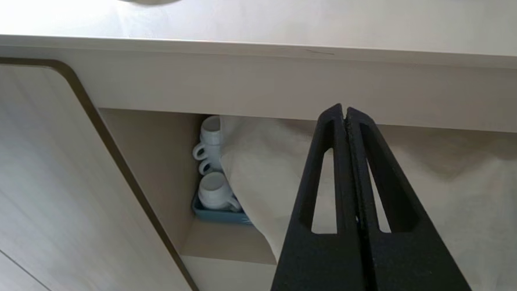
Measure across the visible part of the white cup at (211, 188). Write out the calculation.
Real span ≈ 7.8 cm
Opposite edges: (205, 175), (223, 209)
Span in the image = √((223 − 205)² + (209 − 175)²) = 38 px
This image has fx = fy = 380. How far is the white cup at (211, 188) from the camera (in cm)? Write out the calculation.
Distance from the camera = focal length × real span ÷ span in the image = 380 × 7.8 ÷ 38 = 78.0 cm
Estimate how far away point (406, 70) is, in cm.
37.6
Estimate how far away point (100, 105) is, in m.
0.475
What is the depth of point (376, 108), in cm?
41.8
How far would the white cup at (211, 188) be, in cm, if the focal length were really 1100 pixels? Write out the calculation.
Distance from the camera = focal length × real span ÷ span in the image = 1100 × 7.8 ÷ 38 = 225.8 cm
